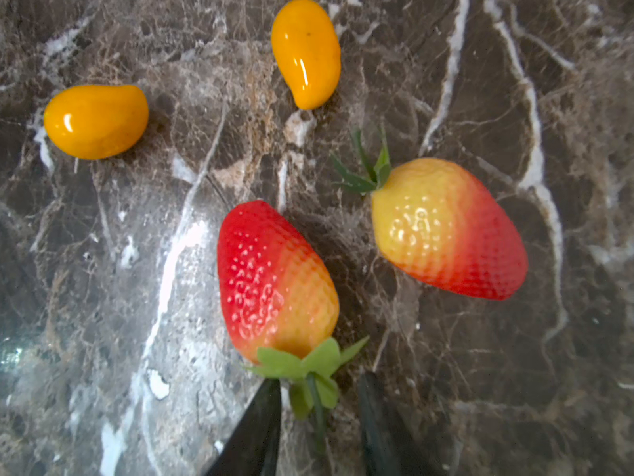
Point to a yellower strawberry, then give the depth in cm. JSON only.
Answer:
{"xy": [446, 228], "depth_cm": 8.2}

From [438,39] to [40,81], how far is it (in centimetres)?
19.5

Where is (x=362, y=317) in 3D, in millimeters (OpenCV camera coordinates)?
(19, 30, 111)

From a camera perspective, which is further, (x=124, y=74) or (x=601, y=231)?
(x=124, y=74)

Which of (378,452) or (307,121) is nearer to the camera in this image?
(378,452)

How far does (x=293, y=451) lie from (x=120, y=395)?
76 millimetres

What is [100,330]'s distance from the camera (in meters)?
0.118

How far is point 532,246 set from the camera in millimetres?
109

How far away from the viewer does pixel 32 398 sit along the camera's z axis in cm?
11.7

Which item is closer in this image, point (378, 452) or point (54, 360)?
point (378, 452)

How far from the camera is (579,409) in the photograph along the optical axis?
10.2 centimetres

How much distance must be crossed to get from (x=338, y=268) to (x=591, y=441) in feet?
0.369

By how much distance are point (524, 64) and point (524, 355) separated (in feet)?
0.383

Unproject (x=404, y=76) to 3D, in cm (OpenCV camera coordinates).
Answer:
(4.0, -6.9, 12.0)

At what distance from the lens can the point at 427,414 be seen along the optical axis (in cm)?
10.5

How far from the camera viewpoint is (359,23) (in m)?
0.124

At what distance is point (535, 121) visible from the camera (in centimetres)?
11.4

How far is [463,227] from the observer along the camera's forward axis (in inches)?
3.24

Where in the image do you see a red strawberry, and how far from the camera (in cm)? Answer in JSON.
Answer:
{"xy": [275, 280], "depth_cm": 8.4}
